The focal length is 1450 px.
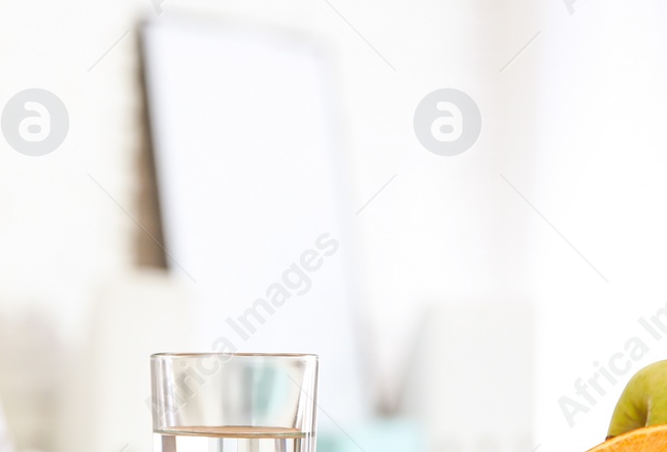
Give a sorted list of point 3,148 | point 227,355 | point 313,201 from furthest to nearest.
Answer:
point 313,201
point 3,148
point 227,355

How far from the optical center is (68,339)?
12.5 feet

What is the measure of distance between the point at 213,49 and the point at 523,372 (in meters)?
1.38

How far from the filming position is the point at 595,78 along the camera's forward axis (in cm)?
473

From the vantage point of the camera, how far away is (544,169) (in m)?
4.94

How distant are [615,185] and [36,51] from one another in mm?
1838

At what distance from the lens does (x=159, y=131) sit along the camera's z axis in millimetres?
4010

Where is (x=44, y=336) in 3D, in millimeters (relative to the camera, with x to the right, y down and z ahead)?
(-760, 291, 3759)

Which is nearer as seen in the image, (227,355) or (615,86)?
(227,355)

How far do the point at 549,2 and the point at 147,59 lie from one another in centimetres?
164

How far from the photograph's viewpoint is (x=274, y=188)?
14.1 feet

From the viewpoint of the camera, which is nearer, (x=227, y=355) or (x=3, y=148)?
(x=227, y=355)

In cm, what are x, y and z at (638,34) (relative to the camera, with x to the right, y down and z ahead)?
(93, -58, 454)

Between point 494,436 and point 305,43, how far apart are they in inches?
53.7

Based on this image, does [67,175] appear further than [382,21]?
No

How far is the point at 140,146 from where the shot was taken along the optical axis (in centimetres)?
403

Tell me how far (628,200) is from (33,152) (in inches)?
71.9

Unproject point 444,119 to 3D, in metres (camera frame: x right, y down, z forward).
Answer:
(0.39, -0.37, 5.14)

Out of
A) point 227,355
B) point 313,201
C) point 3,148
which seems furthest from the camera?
point 313,201

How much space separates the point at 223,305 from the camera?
406 cm

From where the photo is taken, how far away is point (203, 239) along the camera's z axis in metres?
4.06

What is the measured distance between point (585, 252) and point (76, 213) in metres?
1.71

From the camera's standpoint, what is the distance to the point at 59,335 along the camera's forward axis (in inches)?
149
